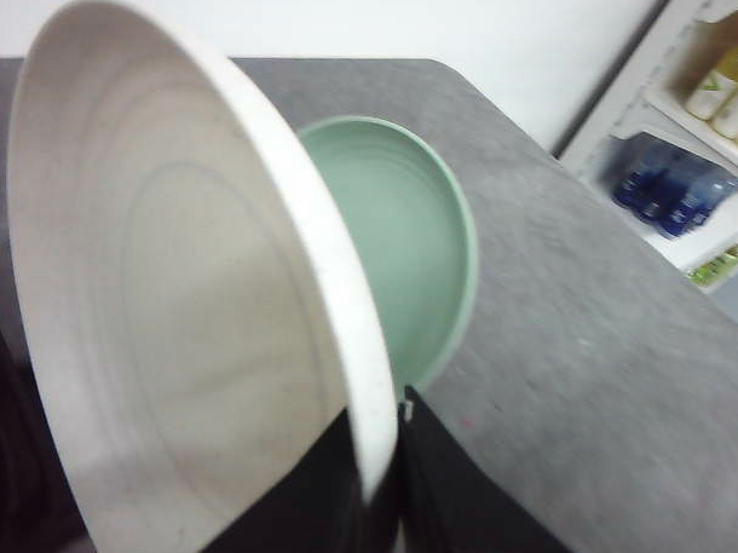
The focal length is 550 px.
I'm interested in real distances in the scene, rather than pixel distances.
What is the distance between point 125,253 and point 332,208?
130mm

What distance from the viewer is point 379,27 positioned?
0.799m

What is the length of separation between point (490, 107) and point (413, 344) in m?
0.640

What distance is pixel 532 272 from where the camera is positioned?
0.613m

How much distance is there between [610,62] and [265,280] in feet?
4.416

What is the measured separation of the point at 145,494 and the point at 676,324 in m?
0.627

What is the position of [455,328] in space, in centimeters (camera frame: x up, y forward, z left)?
(-3.0, 31.6, -5.0)

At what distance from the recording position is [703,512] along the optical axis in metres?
0.465

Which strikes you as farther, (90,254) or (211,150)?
(90,254)

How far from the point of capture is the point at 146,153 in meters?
0.165

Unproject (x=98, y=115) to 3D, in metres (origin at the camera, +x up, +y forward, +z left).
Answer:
(0.049, 0.170, 0.082)

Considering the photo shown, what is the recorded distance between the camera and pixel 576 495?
433mm

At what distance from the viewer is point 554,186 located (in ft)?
2.529

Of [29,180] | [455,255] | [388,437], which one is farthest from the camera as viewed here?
[455,255]

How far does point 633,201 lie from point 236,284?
5.312 ft

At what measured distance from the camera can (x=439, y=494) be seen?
81 millimetres

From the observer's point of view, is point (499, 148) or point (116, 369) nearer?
point (116, 369)

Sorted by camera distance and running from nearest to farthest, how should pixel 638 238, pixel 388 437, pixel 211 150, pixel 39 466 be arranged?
pixel 388 437 < pixel 211 150 < pixel 39 466 < pixel 638 238

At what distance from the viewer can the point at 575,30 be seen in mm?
1083

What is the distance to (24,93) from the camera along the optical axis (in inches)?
6.86

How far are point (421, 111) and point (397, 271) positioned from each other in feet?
1.567

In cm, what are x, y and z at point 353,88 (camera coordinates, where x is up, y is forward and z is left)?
(25.7, 75.4, 2.1)

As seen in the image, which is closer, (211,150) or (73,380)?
(211,150)
